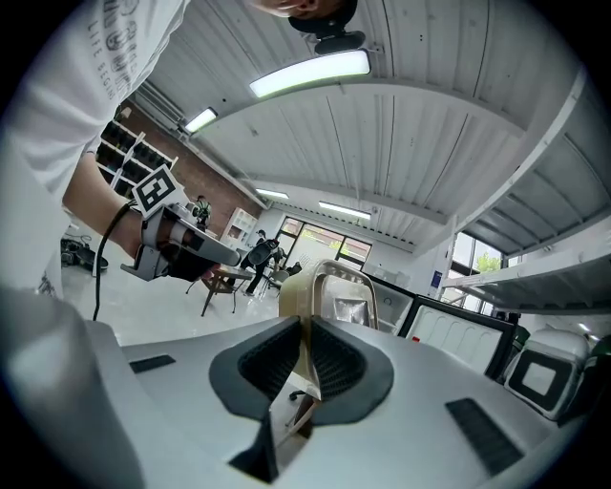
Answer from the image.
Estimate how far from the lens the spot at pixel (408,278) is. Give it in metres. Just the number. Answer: 3.426
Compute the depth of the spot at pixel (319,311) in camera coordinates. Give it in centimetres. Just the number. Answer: 11.2
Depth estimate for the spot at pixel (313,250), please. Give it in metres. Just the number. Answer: 4.555
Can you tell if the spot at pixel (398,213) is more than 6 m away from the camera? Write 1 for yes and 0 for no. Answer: 0
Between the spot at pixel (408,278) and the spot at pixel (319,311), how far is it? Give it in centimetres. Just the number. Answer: 440.0
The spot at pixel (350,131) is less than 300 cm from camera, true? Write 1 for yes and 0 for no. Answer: 1
